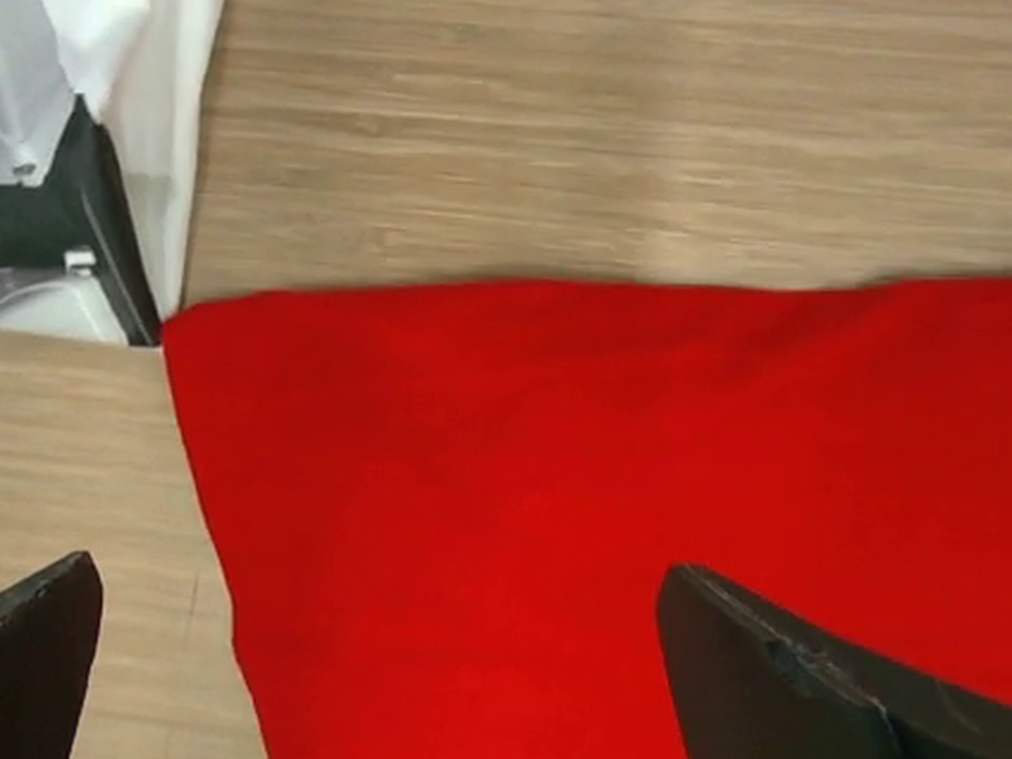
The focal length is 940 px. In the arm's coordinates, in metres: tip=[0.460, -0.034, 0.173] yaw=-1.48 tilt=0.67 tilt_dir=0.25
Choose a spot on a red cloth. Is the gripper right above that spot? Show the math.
Red cloth: pixel (457, 480)
Spot straight below the gripper: (455, 410)
Offset right in the picture ≈ 0.001 m
Offset up in the picture ≈ -0.023 m
Picture right, in the arm's axes = (cos(yaw), sin(yaw)) = (cos(-1.48), sin(-1.48)) = (0.091, -0.996)
Picture up, in the arm's axes = (-sin(yaw), cos(yaw)) = (0.996, 0.091)
Move = offset right · picture right + offset up · picture up = 0.001 · (0.091, -0.996) + (-0.023) · (0.996, 0.091) = (-0.023, -0.003) m
Target = tip + move = (0.460, -0.034) + (-0.023, -0.003) = (0.437, -0.037) m
Distance to move = √((-0.023)² + (-0.003)²) = 0.023 m
Lined up (within 0.02 m)? 0.023 ≥ 0.02, so no
